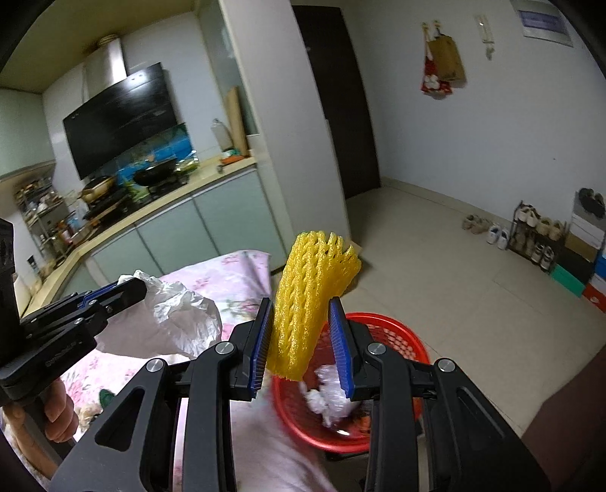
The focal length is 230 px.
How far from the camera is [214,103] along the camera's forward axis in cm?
137.6

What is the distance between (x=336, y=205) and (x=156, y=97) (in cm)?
139.5

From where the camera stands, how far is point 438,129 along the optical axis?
143.1cm

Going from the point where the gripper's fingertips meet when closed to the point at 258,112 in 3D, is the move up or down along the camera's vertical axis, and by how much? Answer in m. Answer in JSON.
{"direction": "up", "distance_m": 0.600}

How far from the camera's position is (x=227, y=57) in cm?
80.8

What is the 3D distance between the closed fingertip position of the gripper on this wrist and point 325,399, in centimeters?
24.5

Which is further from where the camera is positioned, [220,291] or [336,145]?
[336,145]

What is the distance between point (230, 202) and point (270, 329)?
1208 mm

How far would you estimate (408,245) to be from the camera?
145.3 cm

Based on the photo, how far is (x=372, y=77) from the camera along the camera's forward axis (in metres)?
1.664

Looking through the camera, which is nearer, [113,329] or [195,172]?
[113,329]

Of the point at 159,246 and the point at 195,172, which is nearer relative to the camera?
the point at 159,246

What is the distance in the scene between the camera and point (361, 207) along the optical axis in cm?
204.3

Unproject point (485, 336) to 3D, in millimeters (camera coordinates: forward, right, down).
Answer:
(770, 853, 408)

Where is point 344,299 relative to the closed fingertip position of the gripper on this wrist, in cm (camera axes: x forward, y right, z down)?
(110.7, 23.3, 23.8)

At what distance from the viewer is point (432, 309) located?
1006 mm

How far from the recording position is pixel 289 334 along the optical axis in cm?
10.4

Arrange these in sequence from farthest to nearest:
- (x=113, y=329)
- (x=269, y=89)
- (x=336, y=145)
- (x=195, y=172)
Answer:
(x=336, y=145) > (x=195, y=172) > (x=269, y=89) > (x=113, y=329)

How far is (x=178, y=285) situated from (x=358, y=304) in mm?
1122

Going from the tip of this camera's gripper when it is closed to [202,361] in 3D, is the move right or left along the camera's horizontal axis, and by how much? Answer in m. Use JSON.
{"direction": "left", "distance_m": 0.034}

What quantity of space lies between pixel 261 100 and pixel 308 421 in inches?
40.80

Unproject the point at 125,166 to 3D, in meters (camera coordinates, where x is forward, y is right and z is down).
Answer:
(1.258, -1.273, -0.597)

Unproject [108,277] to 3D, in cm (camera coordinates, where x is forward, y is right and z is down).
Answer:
(102.7, -114.0, 17.4)

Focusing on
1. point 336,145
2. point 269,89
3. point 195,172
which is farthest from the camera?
point 336,145

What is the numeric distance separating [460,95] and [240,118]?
1493mm

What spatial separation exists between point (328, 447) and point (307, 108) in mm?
1113

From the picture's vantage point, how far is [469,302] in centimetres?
94.8
